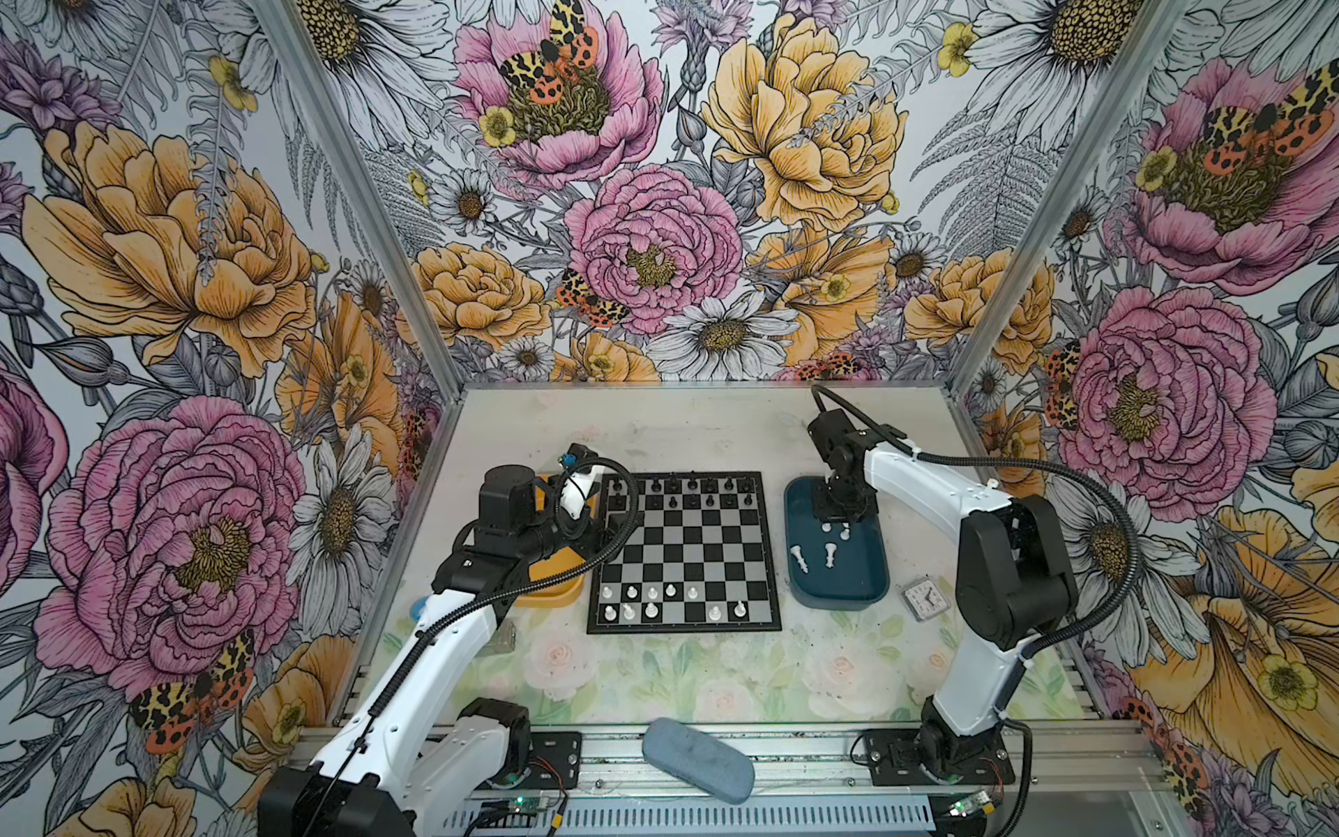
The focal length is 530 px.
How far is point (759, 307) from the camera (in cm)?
111.8
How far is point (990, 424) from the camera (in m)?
1.166
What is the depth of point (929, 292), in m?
1.095
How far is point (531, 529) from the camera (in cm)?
65.5
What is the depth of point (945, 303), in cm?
111.3
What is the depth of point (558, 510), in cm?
67.7
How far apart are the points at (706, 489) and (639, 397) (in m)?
0.313
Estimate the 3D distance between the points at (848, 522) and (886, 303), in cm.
51.5
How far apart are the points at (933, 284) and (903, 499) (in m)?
0.631
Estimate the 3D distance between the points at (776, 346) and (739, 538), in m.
0.462
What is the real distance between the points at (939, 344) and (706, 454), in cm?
58.6
